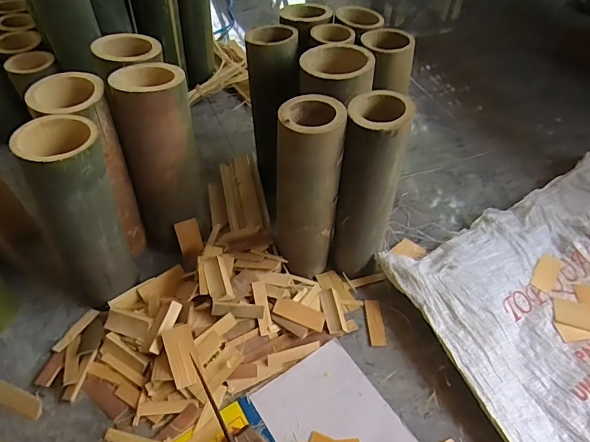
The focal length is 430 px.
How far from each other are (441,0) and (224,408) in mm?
1984

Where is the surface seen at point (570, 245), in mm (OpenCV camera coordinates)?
(466, 41, 724)

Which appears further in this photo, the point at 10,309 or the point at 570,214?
the point at 570,214

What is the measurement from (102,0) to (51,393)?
0.684 metres

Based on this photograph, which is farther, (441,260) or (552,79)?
(552,79)

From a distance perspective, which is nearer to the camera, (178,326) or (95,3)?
(178,326)

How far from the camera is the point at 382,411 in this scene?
53.2cm

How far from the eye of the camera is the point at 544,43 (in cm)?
126.0

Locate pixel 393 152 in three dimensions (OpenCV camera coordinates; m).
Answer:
(0.117, -0.081, 0.509)

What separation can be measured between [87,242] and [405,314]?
17.46 inches

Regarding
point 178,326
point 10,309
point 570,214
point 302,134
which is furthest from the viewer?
point 570,214

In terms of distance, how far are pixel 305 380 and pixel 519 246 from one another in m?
0.426

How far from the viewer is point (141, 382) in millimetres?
547

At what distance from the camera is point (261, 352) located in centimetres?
57.9

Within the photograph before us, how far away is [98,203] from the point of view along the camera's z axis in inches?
19.76

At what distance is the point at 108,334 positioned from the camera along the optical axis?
1.891ft

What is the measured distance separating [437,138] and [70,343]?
77.7 centimetres

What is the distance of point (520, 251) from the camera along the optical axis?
708mm

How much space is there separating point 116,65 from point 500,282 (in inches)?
25.01

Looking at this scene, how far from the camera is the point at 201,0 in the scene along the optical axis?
2.926ft

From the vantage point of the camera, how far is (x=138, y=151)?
0.570m

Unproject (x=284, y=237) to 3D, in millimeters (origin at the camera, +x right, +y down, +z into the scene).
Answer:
(-15, 24, 617)

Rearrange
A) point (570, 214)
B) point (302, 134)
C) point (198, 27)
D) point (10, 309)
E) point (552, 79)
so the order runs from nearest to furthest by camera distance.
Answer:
1. point (302, 134)
2. point (10, 309)
3. point (570, 214)
4. point (198, 27)
5. point (552, 79)
